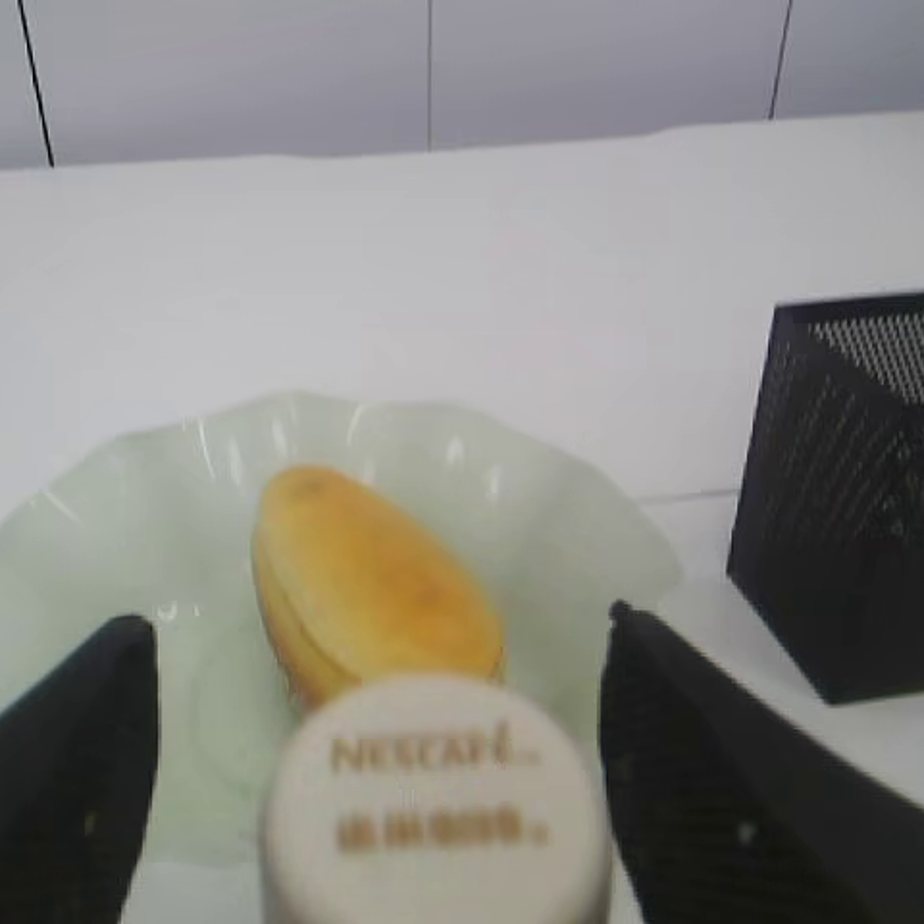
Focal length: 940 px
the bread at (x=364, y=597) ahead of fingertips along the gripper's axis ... 13.3 cm.
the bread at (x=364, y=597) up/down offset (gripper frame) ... Down: 6.8 cm.
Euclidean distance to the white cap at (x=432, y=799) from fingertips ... 3.5 cm.
